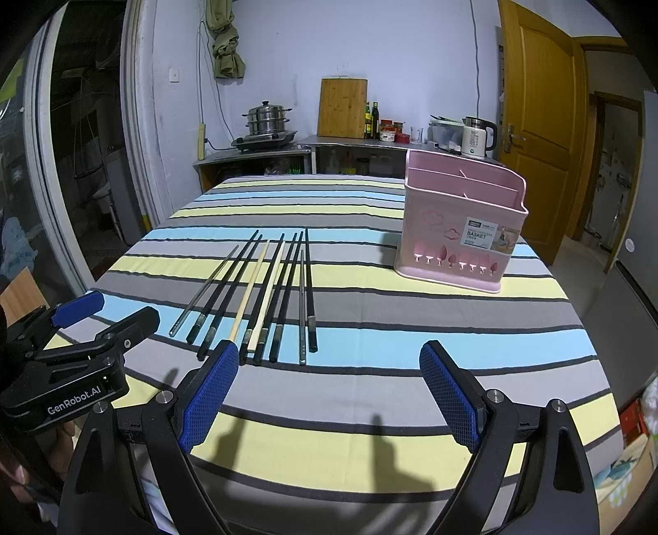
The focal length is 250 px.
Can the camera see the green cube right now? no
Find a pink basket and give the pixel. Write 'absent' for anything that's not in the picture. (461,231)
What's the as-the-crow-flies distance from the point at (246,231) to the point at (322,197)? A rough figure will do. Approximately 20 centimetres.
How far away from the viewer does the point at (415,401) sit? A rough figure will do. It's 17 centimetres away.
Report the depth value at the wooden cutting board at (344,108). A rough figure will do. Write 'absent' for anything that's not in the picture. It's roughly 143 centimetres from the lens.
